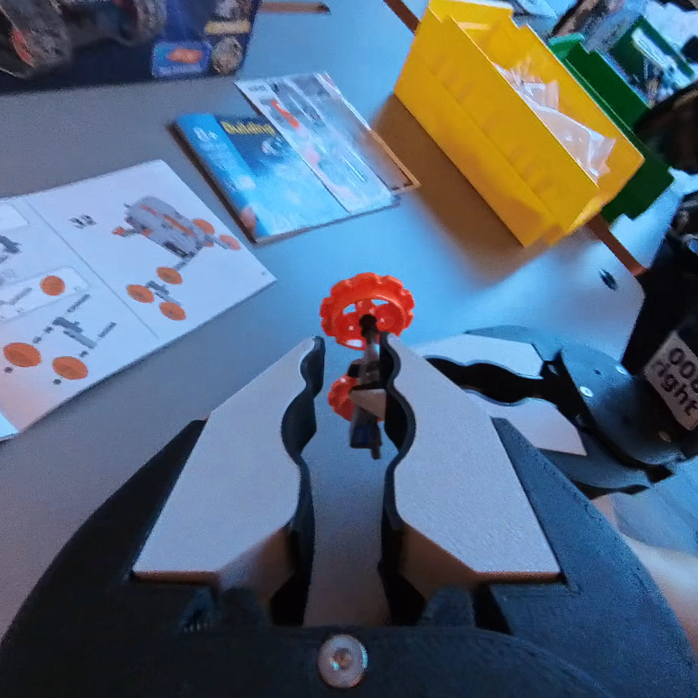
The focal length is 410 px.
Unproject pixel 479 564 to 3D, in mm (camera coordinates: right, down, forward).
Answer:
(21, 34, 62)

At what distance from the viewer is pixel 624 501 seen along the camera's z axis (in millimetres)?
1449

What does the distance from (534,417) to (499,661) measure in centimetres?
13.9

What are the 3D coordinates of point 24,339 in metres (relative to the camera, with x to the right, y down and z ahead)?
(-0.168, -0.003, 0.215)

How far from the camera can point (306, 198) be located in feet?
1.221

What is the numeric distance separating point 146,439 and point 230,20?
349 mm

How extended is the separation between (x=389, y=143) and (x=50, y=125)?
32.4 cm

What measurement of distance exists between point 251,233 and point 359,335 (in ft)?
0.635

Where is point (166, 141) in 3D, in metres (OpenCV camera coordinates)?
(-0.142, -0.159, 0.333)

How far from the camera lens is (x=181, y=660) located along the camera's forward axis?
48 mm

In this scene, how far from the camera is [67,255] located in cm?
25.1

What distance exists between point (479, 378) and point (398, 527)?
0.445 ft

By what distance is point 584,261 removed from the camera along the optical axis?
57.3cm

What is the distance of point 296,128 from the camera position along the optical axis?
16.24 inches

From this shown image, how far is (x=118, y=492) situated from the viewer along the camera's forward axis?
0.251 ft

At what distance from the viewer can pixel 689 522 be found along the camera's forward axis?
156.4 cm

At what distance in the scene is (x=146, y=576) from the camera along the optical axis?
6.2 cm
